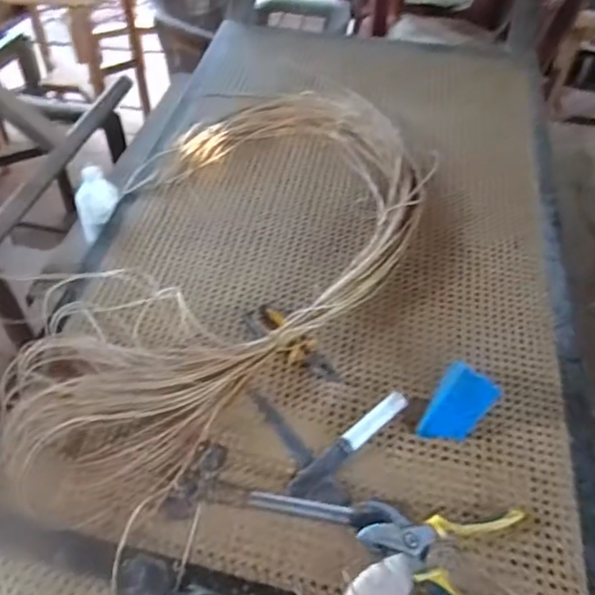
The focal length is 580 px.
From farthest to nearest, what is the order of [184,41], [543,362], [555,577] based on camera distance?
[184,41]
[543,362]
[555,577]

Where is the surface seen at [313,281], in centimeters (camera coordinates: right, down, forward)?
(2.3, -2.6, 87.9)

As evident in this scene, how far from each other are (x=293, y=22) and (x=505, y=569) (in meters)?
2.275

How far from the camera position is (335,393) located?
76.4cm

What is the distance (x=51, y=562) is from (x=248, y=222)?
57.4cm

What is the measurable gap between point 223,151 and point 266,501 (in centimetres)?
65.5

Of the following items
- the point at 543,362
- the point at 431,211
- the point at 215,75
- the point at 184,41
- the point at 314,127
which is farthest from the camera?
the point at 184,41

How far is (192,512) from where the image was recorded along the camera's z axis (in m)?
0.660

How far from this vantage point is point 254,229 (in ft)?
3.128

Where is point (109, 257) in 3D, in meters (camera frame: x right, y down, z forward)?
(-0.294, -0.063, 0.875)

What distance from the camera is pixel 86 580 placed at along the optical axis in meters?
0.608

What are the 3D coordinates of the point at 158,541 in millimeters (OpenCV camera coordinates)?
(-156, 272, 639)

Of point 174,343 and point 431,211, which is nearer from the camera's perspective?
point 174,343

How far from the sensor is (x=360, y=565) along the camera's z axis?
2.078 feet

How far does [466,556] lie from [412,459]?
0.115m

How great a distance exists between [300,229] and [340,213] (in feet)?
0.260

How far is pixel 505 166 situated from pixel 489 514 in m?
0.624

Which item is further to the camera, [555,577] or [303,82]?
[303,82]

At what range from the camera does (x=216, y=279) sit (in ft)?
2.872

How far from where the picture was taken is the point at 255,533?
0.647 metres

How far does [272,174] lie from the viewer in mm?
1046

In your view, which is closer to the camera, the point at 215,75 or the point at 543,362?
the point at 543,362

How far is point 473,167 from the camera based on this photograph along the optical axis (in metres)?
1.048
